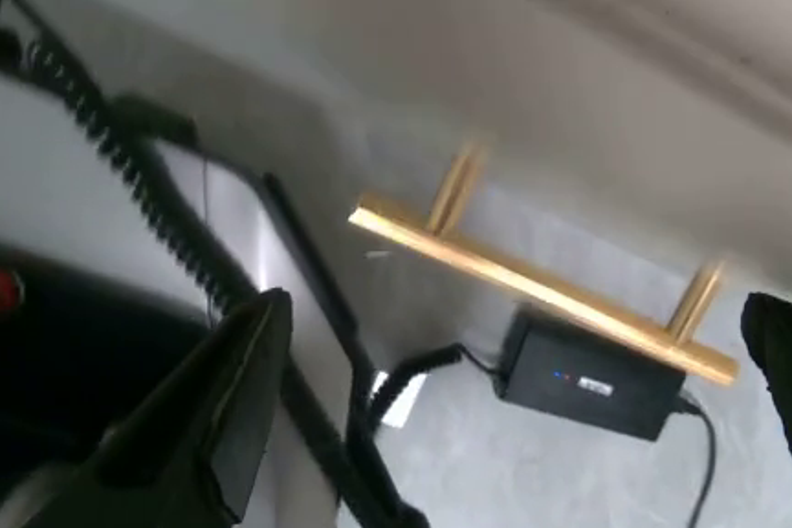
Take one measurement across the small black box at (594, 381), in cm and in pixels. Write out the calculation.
Real size ≈ 24.1 cm
Edge pixels: (503, 349), (673, 409)
Apparent size = sqrt((673 - 503)^2 + (409 - 349)^2) = 180 px
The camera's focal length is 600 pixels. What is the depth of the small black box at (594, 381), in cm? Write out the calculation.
Depth = focal length * real size / apparent size = 600 * 24.1 / 180 = 80.3 cm
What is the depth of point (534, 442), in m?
0.81
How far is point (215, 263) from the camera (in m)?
0.39
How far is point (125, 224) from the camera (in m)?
0.39
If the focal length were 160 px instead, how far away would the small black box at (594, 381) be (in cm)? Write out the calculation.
Depth = focal length * real size / apparent size = 160 * 24.1 / 180 = 21.4 cm
